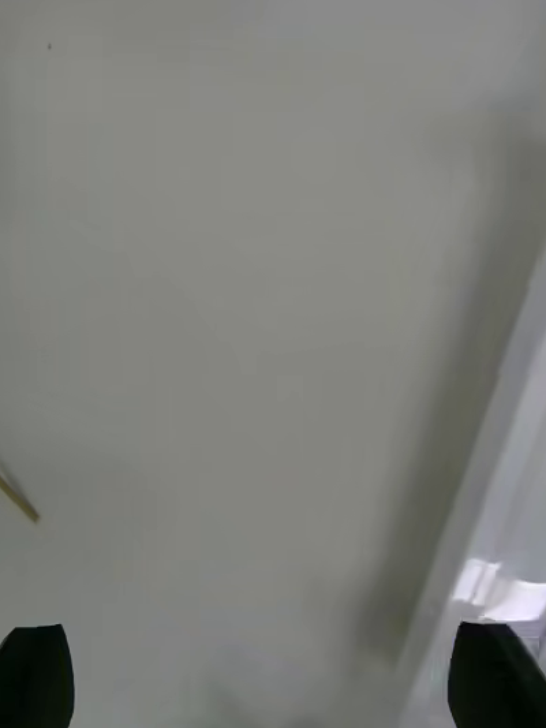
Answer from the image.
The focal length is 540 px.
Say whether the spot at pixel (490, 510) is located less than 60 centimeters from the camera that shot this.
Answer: Yep.
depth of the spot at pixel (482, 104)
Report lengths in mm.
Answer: 234
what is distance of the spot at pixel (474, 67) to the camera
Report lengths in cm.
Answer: 23.0
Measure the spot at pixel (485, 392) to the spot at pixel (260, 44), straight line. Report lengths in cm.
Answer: 19.0
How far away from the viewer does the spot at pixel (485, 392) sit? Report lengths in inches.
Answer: 10.5
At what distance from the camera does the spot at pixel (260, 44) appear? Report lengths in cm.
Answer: 23.1
